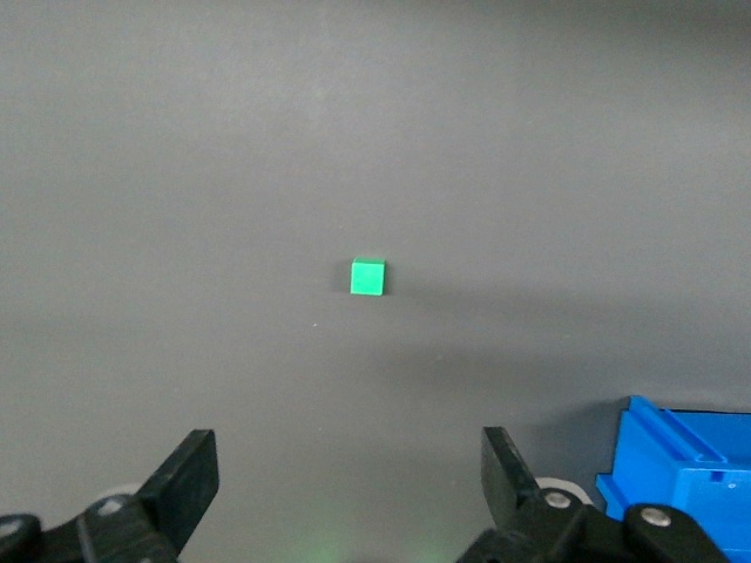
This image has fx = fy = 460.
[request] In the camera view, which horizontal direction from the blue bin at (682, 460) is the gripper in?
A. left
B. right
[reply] A
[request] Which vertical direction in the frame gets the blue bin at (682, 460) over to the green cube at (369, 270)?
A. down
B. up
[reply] B
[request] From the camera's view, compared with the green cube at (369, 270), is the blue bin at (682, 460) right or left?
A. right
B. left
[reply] A
